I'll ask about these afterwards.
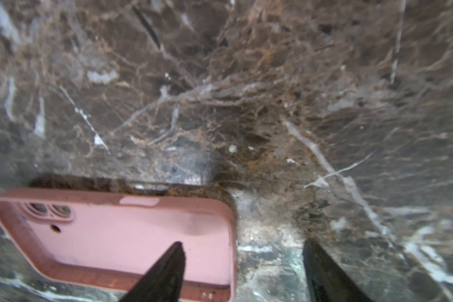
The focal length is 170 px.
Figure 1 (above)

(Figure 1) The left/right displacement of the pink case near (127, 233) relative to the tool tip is 7.7 cm left.
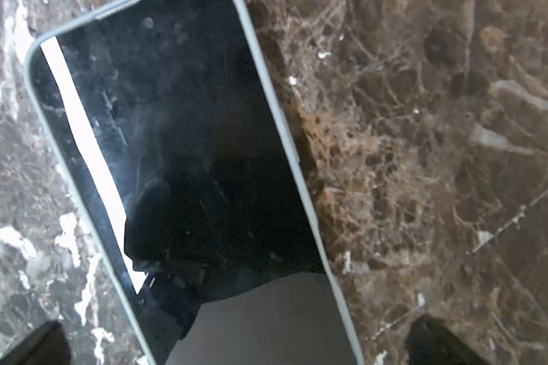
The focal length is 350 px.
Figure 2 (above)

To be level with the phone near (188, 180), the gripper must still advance 4.2 cm.
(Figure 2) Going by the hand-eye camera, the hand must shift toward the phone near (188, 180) up.
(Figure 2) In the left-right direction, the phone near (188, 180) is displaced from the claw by 1.6 cm left.
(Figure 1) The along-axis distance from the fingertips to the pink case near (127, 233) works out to 1.7 cm.
